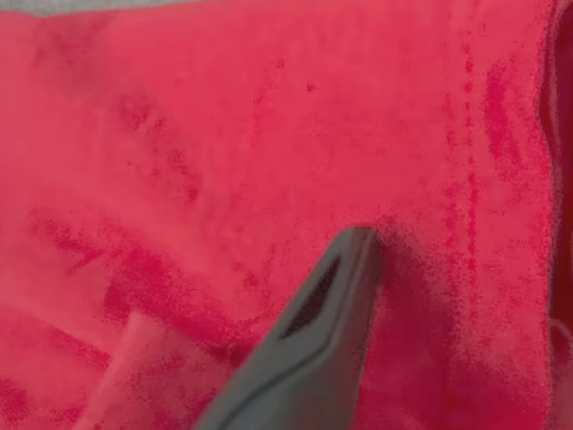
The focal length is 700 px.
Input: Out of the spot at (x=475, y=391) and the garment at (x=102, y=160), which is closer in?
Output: the spot at (x=475, y=391)
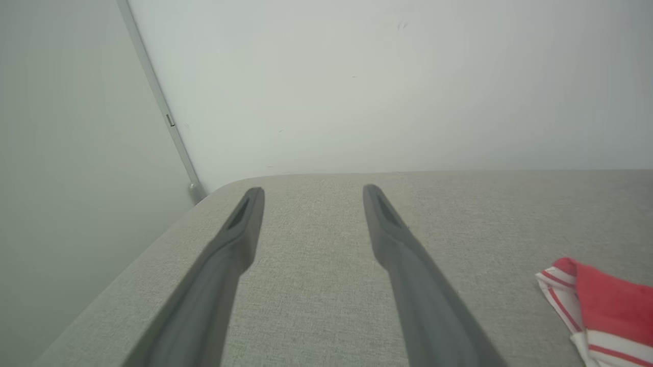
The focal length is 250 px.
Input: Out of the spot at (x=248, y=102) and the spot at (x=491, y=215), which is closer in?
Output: the spot at (x=491, y=215)
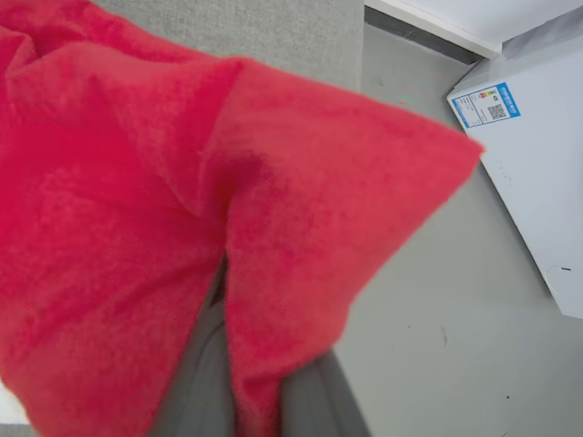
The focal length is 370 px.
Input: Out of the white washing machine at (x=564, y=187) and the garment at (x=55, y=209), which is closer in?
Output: the garment
